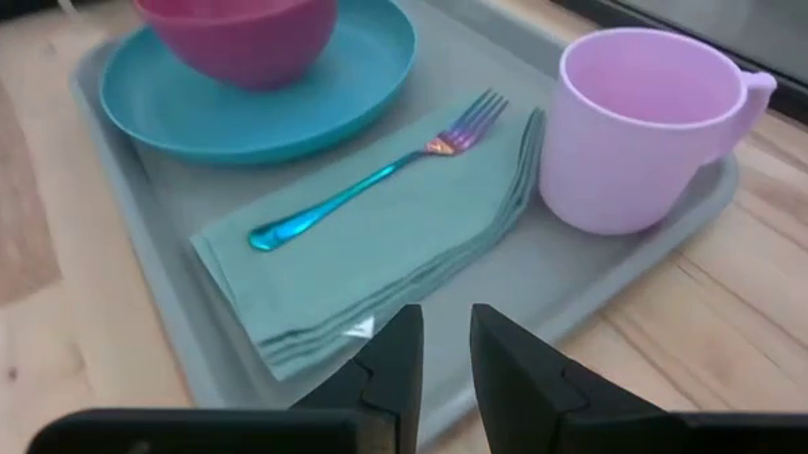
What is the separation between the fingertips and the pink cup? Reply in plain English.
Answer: The pink cup is located 5.8 in from the end effector's fingertips.
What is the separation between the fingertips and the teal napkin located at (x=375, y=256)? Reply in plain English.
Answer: The teal napkin is located 6.4 in from the end effector's fingertips.
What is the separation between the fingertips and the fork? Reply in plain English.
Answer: The fork is located 8.0 in from the end effector's fingertips.
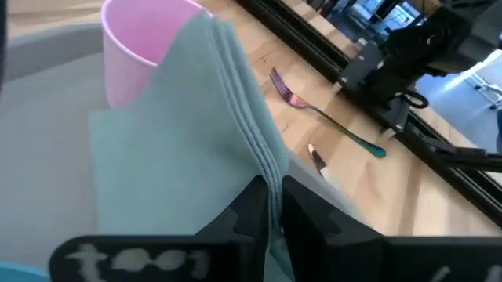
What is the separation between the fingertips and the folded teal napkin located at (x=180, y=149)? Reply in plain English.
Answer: The folded teal napkin located at (x=180, y=149) is located 2.3 in from the end effector's fingertips.
